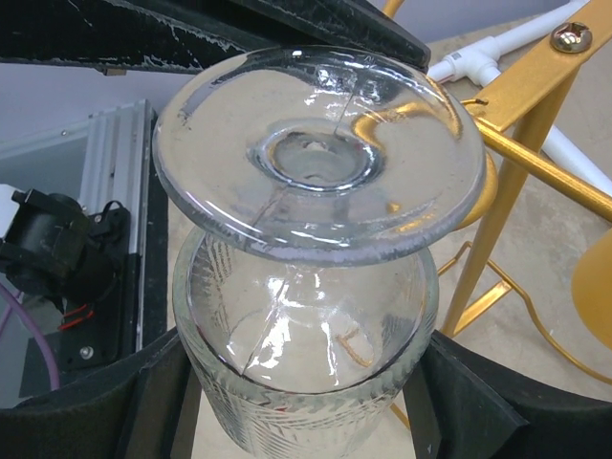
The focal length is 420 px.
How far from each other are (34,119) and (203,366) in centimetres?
70.5

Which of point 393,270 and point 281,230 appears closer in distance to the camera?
point 281,230

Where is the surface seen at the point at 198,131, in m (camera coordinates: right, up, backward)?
(-0.019, 0.017, -0.074)

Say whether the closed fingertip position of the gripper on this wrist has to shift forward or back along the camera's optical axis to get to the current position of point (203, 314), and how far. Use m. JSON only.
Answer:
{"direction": "back", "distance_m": 0.058}

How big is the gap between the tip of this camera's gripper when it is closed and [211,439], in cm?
31.2

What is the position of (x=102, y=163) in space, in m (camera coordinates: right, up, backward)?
(-0.293, 0.096, -0.600)

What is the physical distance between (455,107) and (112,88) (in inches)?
25.64

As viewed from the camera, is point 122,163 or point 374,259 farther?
point 122,163

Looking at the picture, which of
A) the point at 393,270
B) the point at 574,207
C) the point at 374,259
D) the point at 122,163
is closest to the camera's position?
the point at 374,259

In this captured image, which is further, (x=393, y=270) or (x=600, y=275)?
(x=600, y=275)

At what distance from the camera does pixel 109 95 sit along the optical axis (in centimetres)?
62.7

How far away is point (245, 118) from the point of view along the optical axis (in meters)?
0.078

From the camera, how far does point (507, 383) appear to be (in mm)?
75

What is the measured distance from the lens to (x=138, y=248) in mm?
519

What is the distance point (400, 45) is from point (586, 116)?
498 millimetres

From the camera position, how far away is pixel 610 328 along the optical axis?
20.6cm

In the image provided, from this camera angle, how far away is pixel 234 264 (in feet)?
0.292

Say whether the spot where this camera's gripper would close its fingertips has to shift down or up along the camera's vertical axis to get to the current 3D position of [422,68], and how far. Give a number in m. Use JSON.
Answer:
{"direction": "up", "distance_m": 0.067}

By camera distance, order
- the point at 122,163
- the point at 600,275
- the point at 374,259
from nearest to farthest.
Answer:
the point at 374,259 < the point at 600,275 < the point at 122,163

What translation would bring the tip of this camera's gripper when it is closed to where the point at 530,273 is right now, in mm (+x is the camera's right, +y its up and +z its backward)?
(222, -16, -257)

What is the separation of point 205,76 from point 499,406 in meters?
0.079

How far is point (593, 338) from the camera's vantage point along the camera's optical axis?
36.5cm

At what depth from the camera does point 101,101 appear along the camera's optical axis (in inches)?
24.89

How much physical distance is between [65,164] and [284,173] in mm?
659

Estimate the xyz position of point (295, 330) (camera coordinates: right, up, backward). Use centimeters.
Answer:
(-0.2, -2.1, -8.5)

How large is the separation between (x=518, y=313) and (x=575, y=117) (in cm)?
25.6

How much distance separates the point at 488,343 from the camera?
0.382 m
